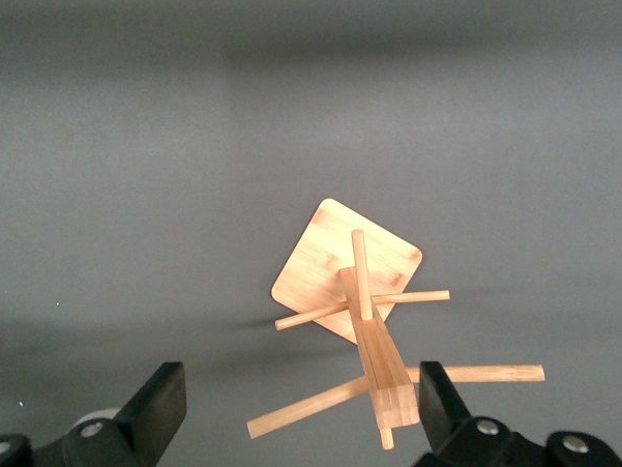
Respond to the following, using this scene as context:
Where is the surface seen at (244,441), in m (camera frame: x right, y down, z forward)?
(-0.098, 0.308, 0.591)

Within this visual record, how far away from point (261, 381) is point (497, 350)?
0.347m

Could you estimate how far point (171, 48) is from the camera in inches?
20.70

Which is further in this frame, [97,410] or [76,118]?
[97,410]

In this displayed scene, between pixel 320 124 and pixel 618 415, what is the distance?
618 millimetres

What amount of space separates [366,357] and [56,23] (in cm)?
57.0

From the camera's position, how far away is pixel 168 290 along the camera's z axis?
564 mm

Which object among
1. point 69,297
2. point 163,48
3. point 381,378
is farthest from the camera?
point 69,297

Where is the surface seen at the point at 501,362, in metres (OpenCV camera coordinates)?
(0.279, 0.190, 0.577)

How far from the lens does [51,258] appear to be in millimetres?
559

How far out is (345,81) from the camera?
0.531 metres

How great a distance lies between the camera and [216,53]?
1.728ft

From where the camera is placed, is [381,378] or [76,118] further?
[76,118]

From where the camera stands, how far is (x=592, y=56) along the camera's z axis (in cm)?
52.6

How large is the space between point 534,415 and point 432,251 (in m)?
0.300

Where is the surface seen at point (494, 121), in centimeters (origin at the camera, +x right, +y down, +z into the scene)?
(24.9, -15.2, 53.6)

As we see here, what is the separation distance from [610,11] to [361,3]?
0.331m

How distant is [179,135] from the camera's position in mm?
539

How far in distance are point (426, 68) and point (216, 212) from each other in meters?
0.342

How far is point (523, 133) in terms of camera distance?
1.765 ft

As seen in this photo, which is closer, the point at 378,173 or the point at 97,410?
the point at 378,173

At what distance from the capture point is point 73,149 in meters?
0.541

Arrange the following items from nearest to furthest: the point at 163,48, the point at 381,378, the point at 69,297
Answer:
the point at 381,378 → the point at 163,48 → the point at 69,297
